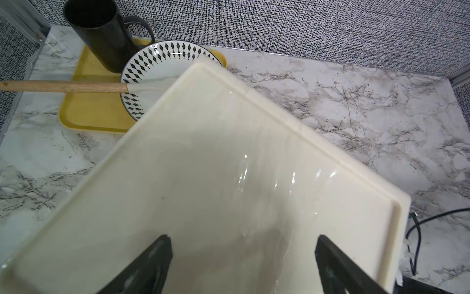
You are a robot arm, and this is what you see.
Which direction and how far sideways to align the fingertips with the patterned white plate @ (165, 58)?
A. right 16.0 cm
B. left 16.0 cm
B. left 16.0 cm
